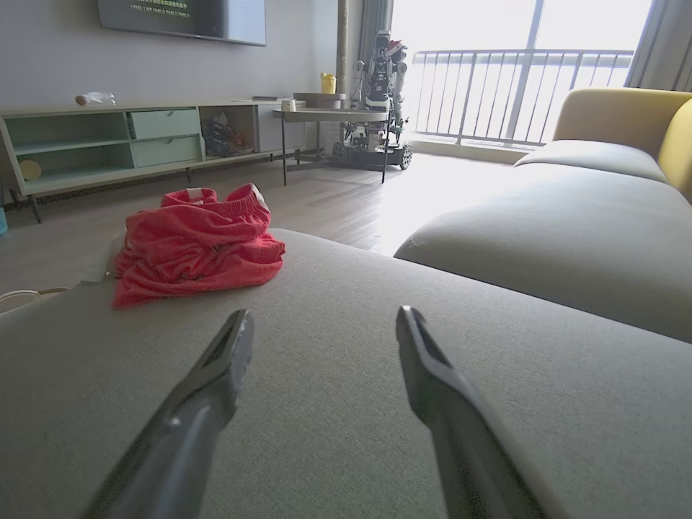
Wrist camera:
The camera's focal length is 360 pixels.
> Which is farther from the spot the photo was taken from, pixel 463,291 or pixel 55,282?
pixel 55,282
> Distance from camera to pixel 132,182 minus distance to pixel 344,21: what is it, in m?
-0.77
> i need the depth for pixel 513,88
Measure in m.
3.23
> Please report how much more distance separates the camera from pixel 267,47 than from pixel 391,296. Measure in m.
2.30
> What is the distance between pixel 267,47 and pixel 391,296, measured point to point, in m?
2.93
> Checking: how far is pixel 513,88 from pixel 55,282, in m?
3.60
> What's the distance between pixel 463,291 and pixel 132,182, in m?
2.42
